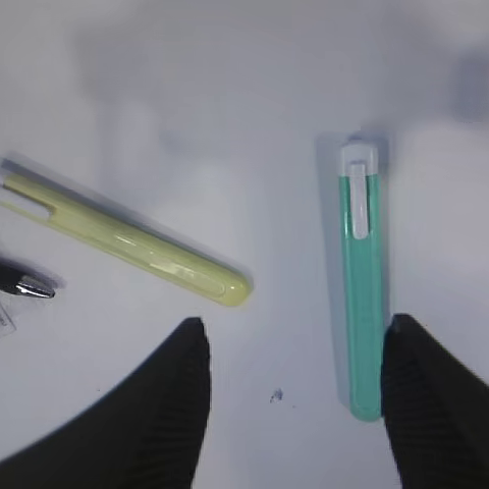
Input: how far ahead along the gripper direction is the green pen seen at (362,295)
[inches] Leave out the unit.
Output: 3
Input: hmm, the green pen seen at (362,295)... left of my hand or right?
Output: right
